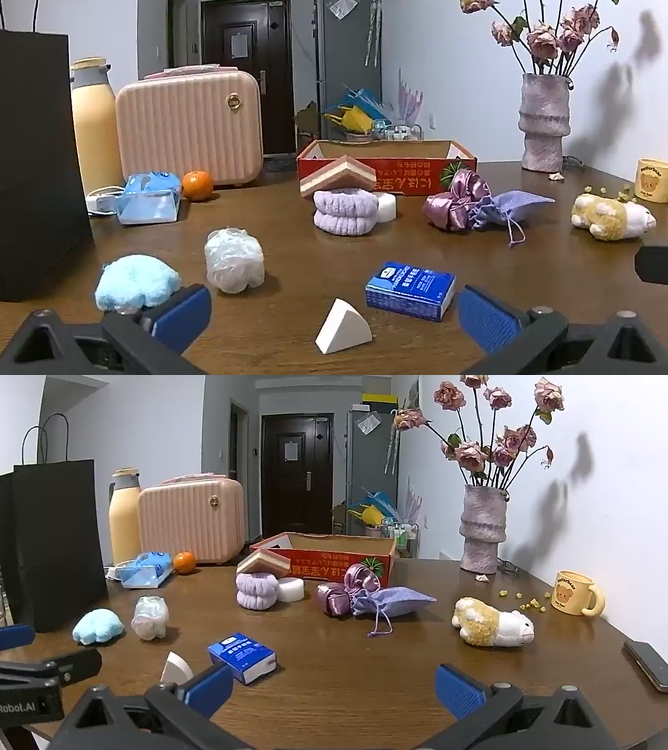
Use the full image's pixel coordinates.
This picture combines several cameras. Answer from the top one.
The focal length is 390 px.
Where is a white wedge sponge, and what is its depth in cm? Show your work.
Pixel: (342, 327)
Edge pixels: (319, 330), (363, 317)
Span in the image = √((363 − 319)² + (330 − 317)²) = 46 px
Actual span ≈ 3.8 cm
Depth = focal length × actual span ÷ span in the image = 390 × 3.8 ÷ 46 = 32.2 cm
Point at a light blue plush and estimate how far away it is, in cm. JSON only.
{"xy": [137, 282], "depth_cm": 34.7}
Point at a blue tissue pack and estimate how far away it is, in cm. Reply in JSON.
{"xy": [411, 291], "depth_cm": 34.0}
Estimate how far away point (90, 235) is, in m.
0.54
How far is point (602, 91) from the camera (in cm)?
85.3
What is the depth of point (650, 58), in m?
0.66
